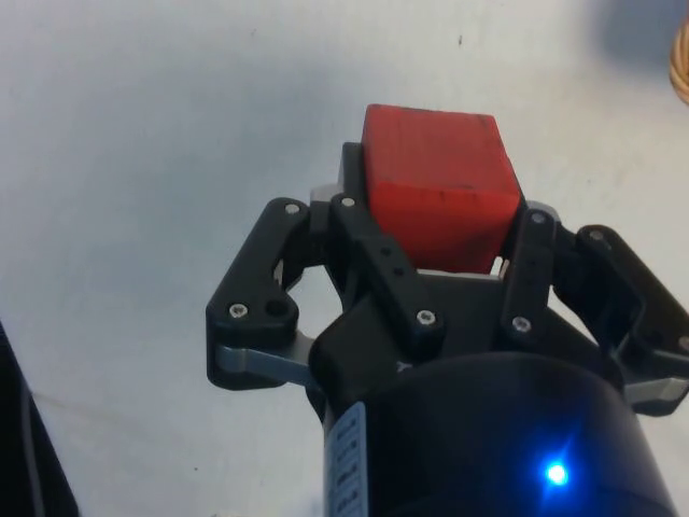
Is the spot at pixel column 192, row 200 or the spot at pixel column 154, row 315 the nearer one?
Answer: the spot at pixel column 192, row 200
What depth does the camera see the spot at pixel column 201, row 318 at? Give it in mm.
Answer: 480 mm
I want the depth gap: how far behind the spot at pixel column 101, row 180 is the spot at pixel column 142, row 372? Give it in mm.
Answer: 124 mm
Q: distance between the spot at pixel column 142, row 372 and the spot at pixel column 254, row 431? Give it in mm.
Answer: 116 mm
So how far away from us is the spot at pixel column 125, row 255 in this picture? Give it in mm.
Answer: 437 mm
Find the distance between the spot at pixel column 201, row 318 and the spot at pixel column 125, row 255. Give it in mm.
Answer: 74 mm
How far does the spot at pixel column 254, row 431 lie from the point of view of this shot? Give it in mm.
Answer: 578 mm
